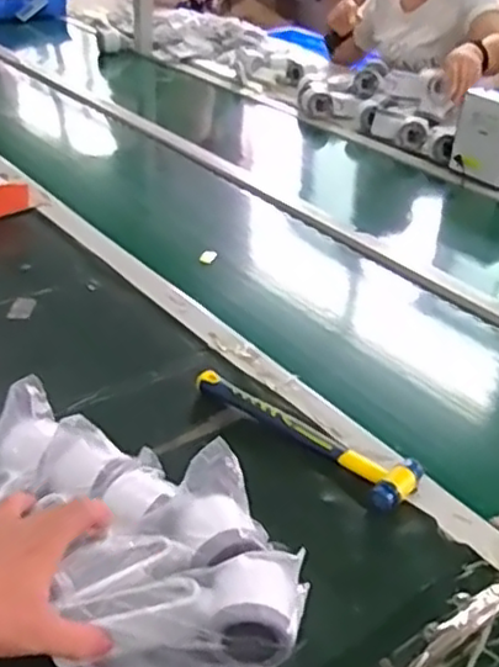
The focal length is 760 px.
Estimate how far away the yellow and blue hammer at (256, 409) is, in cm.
72.3
